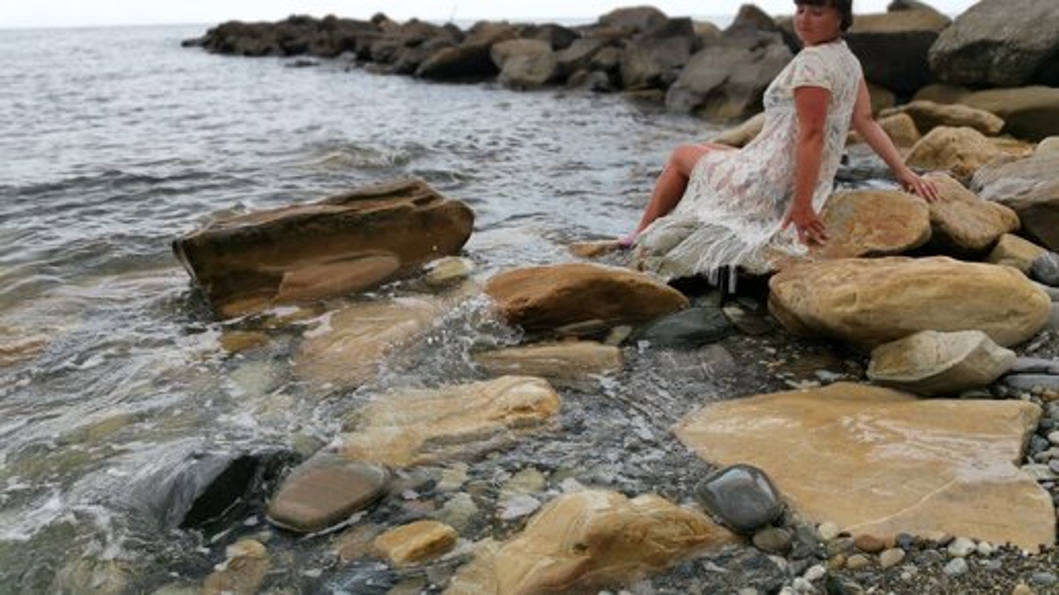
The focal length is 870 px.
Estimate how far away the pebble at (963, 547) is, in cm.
250.6
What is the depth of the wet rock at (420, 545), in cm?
276.2
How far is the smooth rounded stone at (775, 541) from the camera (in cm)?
266.4
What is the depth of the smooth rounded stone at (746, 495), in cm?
278.9
